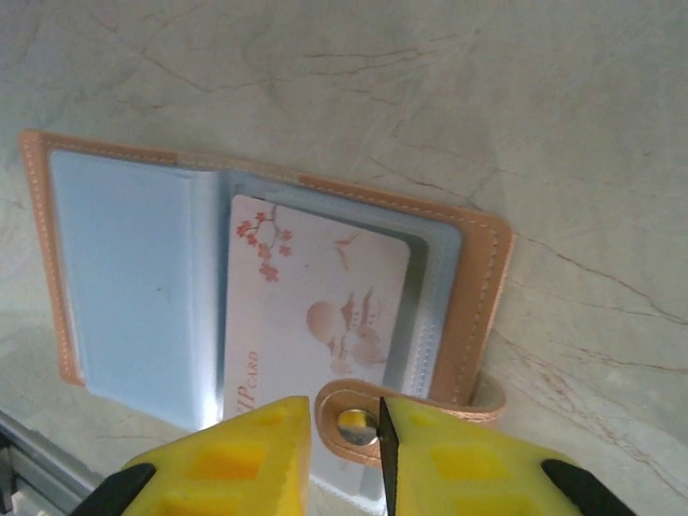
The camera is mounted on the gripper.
Along the camera's viewing axis, the pale card seen at 313,312 is 0.118 metres out.
In the end effector frame, the vertical misalignment between the approach axis and the pale card seen at 313,312 is 0.007 metres up.
Lining my fingers up with the pale card seen at 313,312 takes a sideways move of 0.009 metres left.
